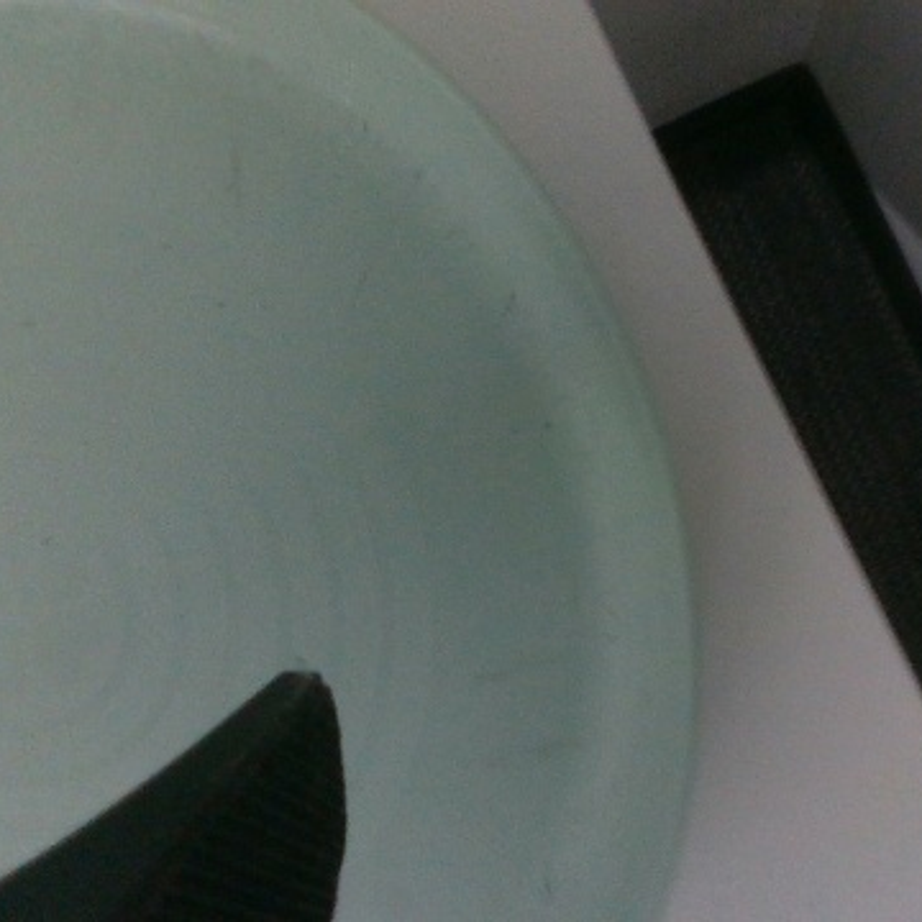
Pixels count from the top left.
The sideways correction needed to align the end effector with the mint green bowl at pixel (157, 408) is 2.7 in left.
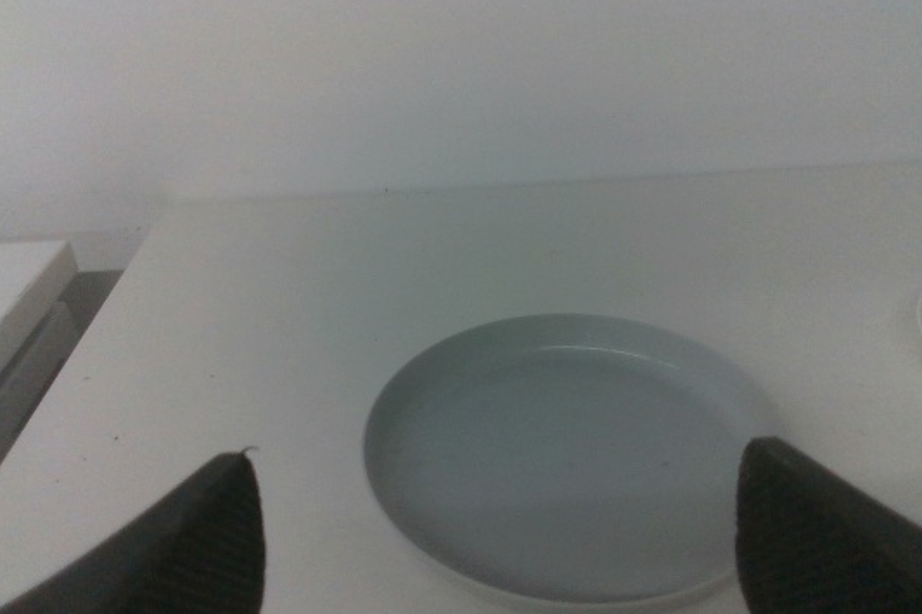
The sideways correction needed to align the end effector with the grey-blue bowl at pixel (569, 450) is 1.6 in right.
